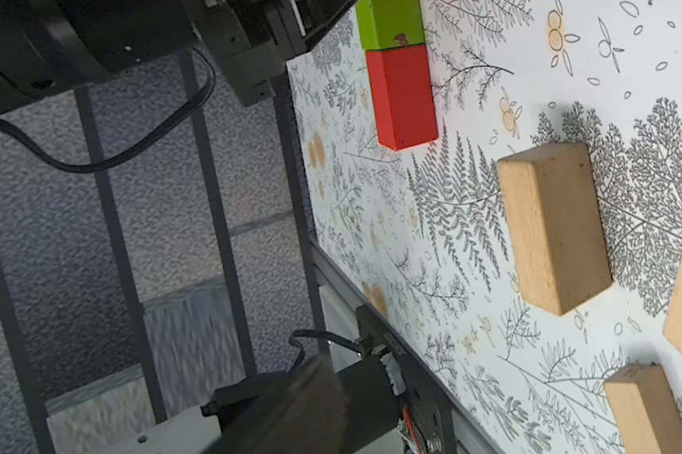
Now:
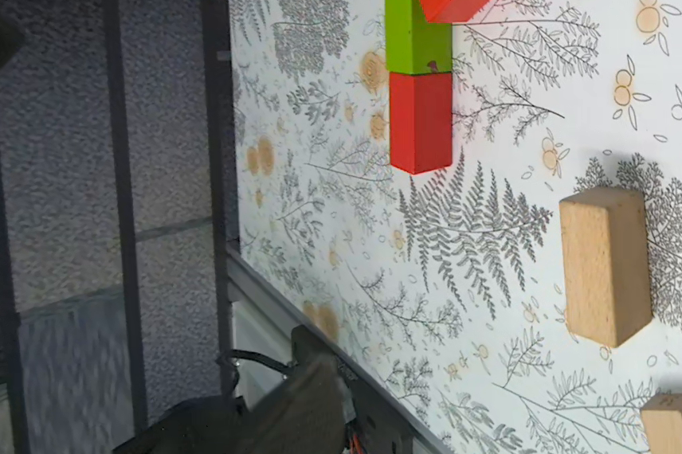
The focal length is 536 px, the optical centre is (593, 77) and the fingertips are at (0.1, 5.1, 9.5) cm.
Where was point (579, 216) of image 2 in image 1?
[511, 175]
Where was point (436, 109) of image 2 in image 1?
[411, 82]
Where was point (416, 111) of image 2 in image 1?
[388, 86]
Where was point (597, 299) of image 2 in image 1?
[537, 263]
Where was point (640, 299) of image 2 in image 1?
[592, 262]
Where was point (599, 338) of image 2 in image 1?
[545, 306]
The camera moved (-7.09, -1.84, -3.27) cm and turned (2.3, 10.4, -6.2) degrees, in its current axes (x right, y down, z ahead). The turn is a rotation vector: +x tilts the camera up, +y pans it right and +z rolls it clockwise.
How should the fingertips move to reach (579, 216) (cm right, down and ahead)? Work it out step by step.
Same point in image 1: (511, 175)
Lens distortion: small
Corrected for the turn = (511, 175) rotated by (-2.3, -10.4, 6.2) degrees = (394, 187)
Shift in x = 394 - 579 = -185 px
Pixels from centre = 394 - 593 = -199 px
Depth = (focal length * move right - pixels from centre * move ahead) / shift = (536 * (-7.09) - (-199) * (-3.27)) / (-185) = (-3800.24 - 650.73) / (-185) = -4450.97 / (-185) = 24.1 cm
Right of the camera: about -0.6 cm
Down from the camera: about 5.8 cm
From the fingertips = (right, down, depth) - fingertips = (-0.6, 5.8, 24.1) - (0.1, 5.1, 9.5) = (-0.7, 0.7, 14.6) cm
Between the fingers? no
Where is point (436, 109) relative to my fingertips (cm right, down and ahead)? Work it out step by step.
Same point in image 1: (411, 82)
Lens distortion: small
Corrected for the turn = (411, 82) rotated by (-2.3, -10.4, 6.2) degrees = (293, 78)
Shift in x = 293 - 436 = -143 px
Pixels from centre = 293 - 593 = -300 px
Depth = (focal length * move right - pixels from centre * move ahead) / shift = (536 * (-7.09) - (-300) * (-3.27)) / (-143) = (-3800.24 - 981) / (-143) = -4781.24 / (-143) = 33.4 cm
Right of the camera = (x - centre x) * depth / focal length = (436 - 593) * 33.4 / 536 = -9.8 cm
Down from the camera = (y - centre y) * depth / focal length = (109 - 77) * 33.4 / 536 = 2.0 cm
From the fingertips = (right, down, depth) - fingertips = (-9.8, 2.0, 33.4) - (0.1, 5.1, 9.5) = (-9.9, -3.1, 23.9) cm
Between the fingers? no
